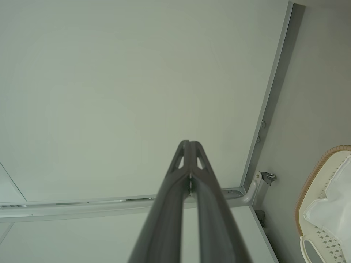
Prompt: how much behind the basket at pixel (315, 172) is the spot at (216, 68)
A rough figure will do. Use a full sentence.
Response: The front-to-back separation from the basket at pixel (315, 172) back to the spot at (216, 68) is 290 mm.

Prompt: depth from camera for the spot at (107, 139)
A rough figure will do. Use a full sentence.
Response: From where the picture was taken, the spot at (107, 139) is about 796 mm away.

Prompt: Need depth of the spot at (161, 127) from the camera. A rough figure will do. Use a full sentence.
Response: The distance from the camera to the spot at (161, 127) is 795 mm.

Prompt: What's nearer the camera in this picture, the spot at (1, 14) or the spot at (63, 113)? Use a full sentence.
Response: Of the spot at (1, 14) and the spot at (63, 113), the shallower in depth is the spot at (1, 14).

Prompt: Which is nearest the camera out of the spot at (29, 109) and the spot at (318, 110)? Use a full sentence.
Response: Between the spot at (29, 109) and the spot at (318, 110), the one that comes first in depth is the spot at (318, 110).

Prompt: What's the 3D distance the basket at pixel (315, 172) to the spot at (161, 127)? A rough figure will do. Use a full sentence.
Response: Going straight from the basket at pixel (315, 172) to the spot at (161, 127) covers 571 mm.

